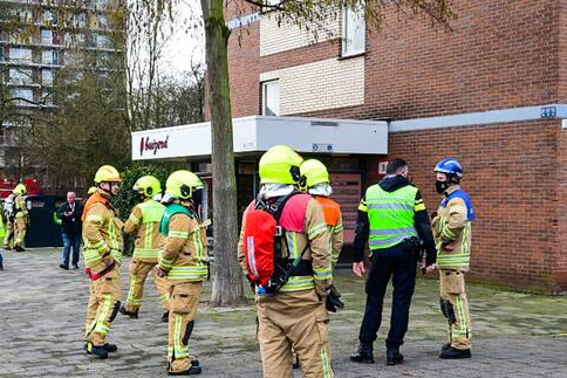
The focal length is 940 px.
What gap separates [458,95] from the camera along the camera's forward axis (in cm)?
1802

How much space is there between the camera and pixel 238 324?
1170 cm

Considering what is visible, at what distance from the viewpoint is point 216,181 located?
1372 cm

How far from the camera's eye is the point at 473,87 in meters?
17.6

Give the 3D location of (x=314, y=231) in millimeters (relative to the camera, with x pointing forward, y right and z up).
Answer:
(6360, 210, -288)

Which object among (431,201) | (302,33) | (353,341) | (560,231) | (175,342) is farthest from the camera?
(302,33)

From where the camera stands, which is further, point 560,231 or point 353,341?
point 560,231

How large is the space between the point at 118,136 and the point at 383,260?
1217 inches

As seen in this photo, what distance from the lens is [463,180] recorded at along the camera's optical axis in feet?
58.5

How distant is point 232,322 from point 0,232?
32.0 feet

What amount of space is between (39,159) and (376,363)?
3867 centimetres

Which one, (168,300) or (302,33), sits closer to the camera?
(168,300)

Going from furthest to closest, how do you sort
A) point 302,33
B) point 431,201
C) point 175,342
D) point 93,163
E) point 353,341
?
1. point 93,163
2. point 302,33
3. point 431,201
4. point 353,341
5. point 175,342

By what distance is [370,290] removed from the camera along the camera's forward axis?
8.82 m

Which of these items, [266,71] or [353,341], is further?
[266,71]

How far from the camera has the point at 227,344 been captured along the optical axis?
10.2 meters

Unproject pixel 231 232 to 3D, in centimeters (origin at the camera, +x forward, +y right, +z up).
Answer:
(1355, -76, -63)

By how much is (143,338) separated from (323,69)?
42.3ft

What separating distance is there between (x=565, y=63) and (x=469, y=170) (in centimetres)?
274

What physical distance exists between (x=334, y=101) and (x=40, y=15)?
898cm

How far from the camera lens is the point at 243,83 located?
25694 mm

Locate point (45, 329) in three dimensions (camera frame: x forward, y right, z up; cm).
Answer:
(1164, -300, -177)

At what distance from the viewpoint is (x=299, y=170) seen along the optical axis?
6736 mm
